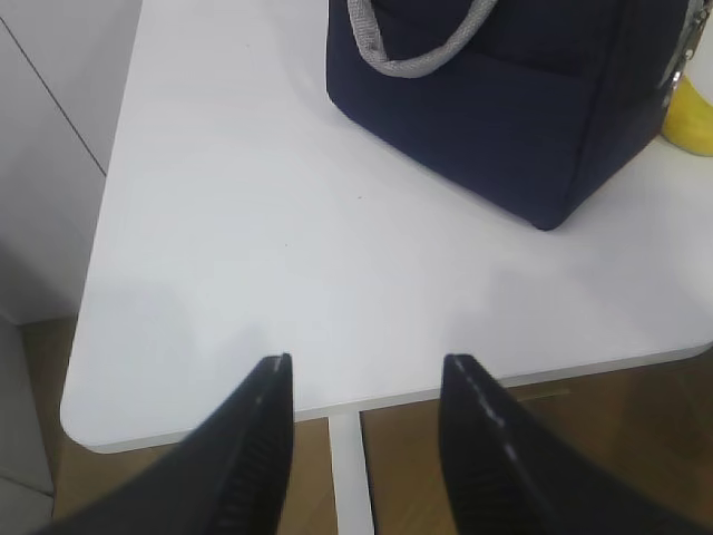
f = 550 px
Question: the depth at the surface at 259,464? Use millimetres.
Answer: Looks like 87 millimetres.

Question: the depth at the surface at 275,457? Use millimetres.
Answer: Looks like 100 millimetres.

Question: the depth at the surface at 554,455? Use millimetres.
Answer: Looks like 78 millimetres.

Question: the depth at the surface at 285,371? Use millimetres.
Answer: Looks like 108 millimetres.

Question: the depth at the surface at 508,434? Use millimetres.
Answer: Looks like 84 millimetres.

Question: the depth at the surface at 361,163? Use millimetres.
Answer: Looks like 371 millimetres.

